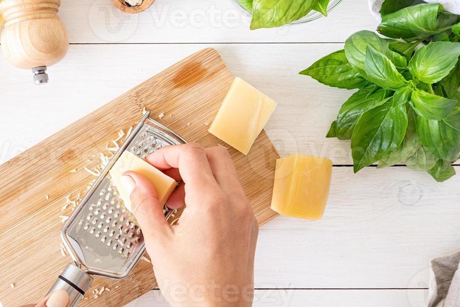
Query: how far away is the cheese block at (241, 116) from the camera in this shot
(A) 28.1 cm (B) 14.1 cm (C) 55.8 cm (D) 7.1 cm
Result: (C) 55.8 cm
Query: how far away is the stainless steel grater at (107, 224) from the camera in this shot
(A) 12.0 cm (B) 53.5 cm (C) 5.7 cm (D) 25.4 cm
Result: (B) 53.5 cm
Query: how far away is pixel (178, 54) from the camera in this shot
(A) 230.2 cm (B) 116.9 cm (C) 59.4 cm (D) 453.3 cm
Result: (C) 59.4 cm
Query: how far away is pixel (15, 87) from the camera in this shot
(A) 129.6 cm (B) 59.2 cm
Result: (B) 59.2 cm
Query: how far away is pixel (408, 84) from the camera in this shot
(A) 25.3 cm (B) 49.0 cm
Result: (B) 49.0 cm
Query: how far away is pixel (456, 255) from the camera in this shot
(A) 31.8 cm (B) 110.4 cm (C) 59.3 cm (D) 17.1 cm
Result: (C) 59.3 cm
